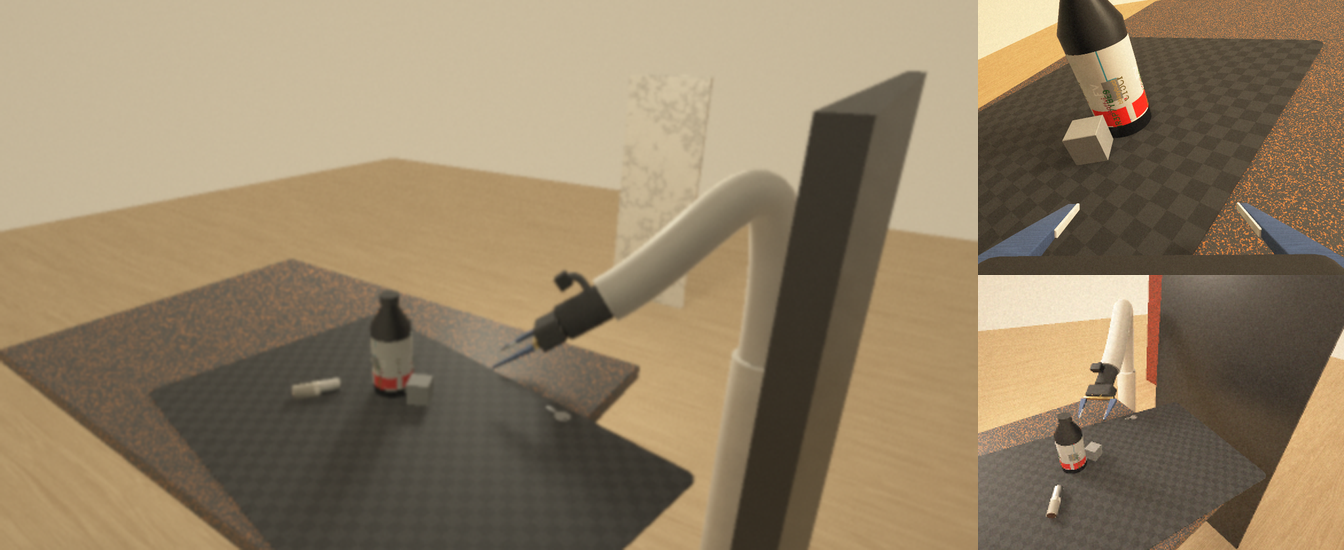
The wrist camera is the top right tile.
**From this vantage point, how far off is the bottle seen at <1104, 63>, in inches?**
approximately 8.8 in

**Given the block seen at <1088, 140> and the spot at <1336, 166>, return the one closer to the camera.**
the spot at <1336, 166>

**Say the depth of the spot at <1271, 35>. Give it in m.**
approximately 0.407 m

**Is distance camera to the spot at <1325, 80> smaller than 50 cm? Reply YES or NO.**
YES

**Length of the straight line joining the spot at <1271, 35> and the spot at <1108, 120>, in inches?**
approximately 12.4 in

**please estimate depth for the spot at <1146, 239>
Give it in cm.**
approximately 17.2 cm

